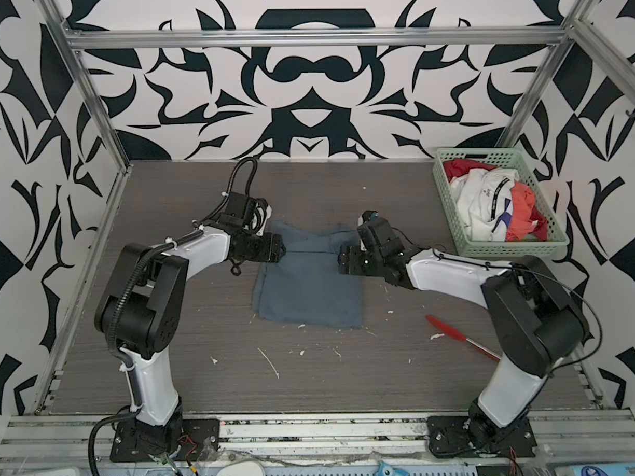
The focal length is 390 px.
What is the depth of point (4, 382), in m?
0.77
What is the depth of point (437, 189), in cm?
116.0
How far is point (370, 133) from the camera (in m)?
1.21
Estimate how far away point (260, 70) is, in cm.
104.5
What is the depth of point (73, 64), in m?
0.99
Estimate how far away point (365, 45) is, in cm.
99.3
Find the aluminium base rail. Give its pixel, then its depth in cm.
(25, 442), 76.6 cm
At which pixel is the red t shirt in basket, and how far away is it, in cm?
(527, 222), 99.9 cm
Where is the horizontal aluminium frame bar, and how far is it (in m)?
(77, 38), 0.946 m
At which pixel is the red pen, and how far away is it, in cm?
(432, 320), 88.9 cm
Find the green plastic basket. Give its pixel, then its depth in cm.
(500, 186), 105.2 cm
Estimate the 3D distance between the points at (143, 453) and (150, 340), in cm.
39.0
